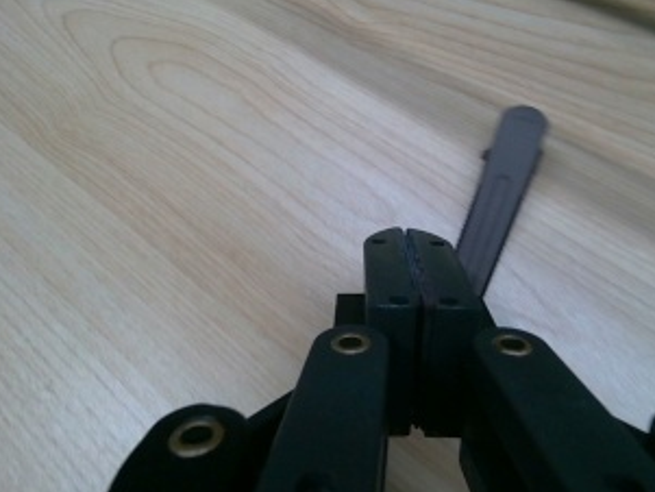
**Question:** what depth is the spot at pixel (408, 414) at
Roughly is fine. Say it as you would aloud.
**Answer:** Eight centimetres.

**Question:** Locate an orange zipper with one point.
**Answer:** No orange zipper visible.

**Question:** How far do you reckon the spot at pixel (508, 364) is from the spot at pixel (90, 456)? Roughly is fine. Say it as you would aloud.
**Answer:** Nine centimetres.

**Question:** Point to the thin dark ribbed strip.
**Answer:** (501, 192)

